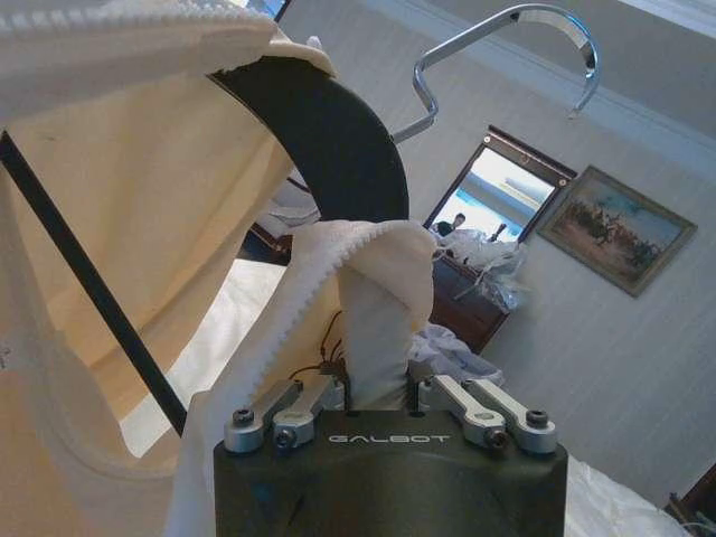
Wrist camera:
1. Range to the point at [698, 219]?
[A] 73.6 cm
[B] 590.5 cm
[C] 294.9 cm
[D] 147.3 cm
[C]
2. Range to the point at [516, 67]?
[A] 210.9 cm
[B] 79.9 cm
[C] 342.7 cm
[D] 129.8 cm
[C]
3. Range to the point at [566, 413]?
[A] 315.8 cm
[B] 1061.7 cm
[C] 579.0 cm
[A]
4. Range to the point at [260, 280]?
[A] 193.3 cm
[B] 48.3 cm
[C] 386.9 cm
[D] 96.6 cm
[D]
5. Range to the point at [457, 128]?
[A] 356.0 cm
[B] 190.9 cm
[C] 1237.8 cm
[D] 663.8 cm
[A]
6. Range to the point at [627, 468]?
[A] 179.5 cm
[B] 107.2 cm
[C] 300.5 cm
[C]
